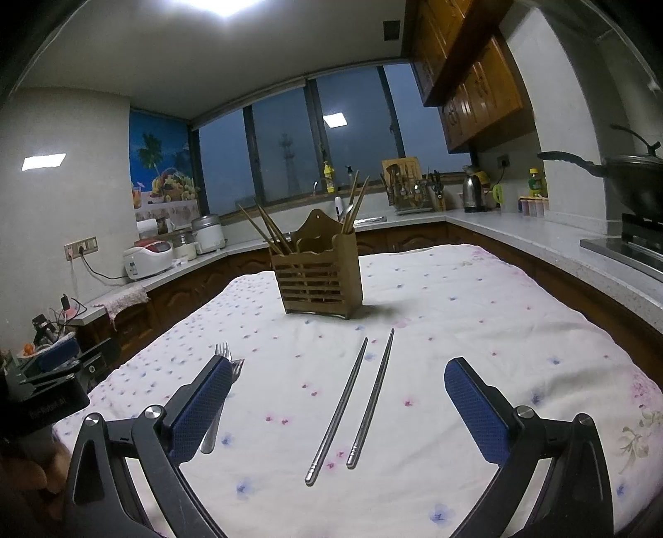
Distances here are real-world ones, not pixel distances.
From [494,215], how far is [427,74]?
1.174 m

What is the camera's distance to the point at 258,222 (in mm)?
2127

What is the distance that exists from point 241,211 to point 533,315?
236.1 centimetres

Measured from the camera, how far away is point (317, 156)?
2.043 m

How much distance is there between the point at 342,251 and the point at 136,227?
5.870 feet

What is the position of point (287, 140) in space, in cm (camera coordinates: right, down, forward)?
(-44.6, -131.3, 204.4)

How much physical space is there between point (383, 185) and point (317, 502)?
199.7cm

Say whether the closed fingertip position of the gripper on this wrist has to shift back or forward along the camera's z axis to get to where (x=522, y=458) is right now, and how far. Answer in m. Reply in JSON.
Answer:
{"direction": "back", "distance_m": 0.087}

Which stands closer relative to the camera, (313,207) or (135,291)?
(135,291)

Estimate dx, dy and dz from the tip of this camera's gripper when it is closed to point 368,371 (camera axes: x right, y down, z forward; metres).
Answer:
(0.035, 0.063, 0.146)

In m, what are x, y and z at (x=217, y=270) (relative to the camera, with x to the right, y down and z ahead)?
(-0.780, -0.088, 1.544)

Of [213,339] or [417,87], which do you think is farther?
[417,87]

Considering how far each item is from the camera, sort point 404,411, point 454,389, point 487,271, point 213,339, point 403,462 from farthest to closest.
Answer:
point 487,271 → point 213,339 → point 404,411 → point 403,462 → point 454,389

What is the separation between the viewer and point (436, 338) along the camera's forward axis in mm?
309

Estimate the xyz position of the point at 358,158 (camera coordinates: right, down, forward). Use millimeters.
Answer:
(185, -1076, 1998)

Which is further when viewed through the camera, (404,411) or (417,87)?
(417,87)

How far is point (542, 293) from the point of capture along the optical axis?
0.339 m

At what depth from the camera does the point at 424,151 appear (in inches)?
73.54

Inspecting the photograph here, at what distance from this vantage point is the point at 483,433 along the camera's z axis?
6.6 centimetres

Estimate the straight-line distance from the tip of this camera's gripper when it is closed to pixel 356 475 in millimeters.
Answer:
108

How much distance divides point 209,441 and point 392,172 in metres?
1.825

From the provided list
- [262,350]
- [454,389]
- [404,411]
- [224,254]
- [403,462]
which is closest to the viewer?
[454,389]

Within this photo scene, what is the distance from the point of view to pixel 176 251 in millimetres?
1515

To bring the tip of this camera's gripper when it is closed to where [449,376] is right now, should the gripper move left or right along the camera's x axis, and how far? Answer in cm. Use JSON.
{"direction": "right", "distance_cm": 4.9}

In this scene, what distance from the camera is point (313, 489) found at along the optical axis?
0.141 m

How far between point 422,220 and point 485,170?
95.7cm

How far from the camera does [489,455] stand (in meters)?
0.059
